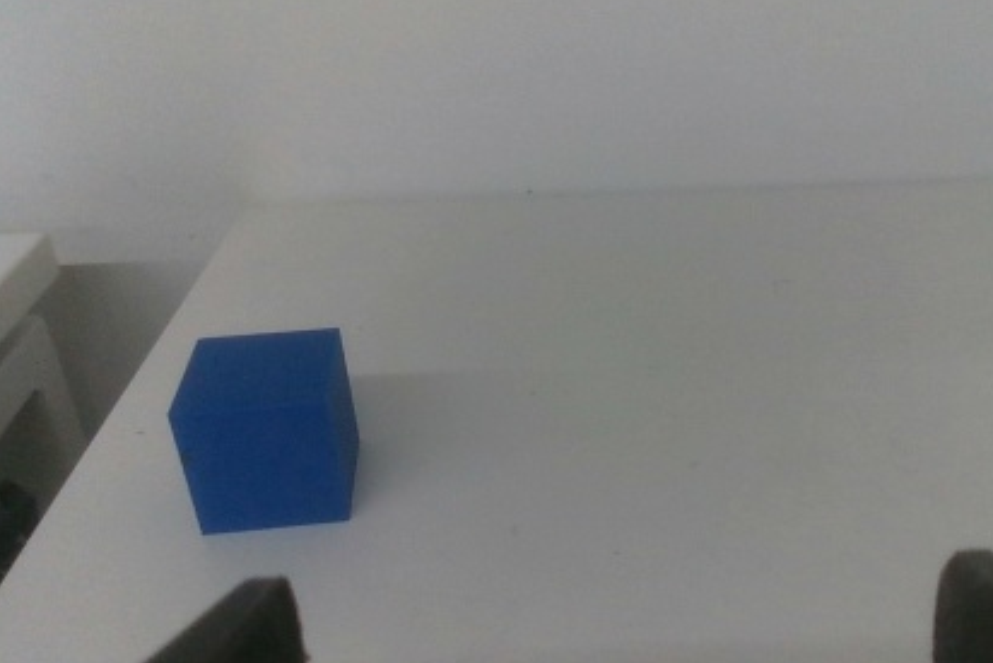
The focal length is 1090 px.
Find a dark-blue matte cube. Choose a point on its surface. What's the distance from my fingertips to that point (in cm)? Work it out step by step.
Where the fingertips would meet: pixel (637, 634), depth: about 11.9 cm
Dark-blue matte cube: pixel (261, 415), depth: about 36.2 cm
Ahead = object depth - fingertip depth = 36.2 - 11.9 = 24.3 cm
Right of the fingertips: about -11.7 cm
Down from the fingertips: about -1.4 cm
Distance = sqrt(ahead^2 + right^2 + down^2) = sqrt(24.3^2 + (-11.7)^2 + (-1.4)^2) = 27.0 cm
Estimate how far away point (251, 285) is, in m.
0.554
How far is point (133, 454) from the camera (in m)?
0.431
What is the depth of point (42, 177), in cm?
63.1
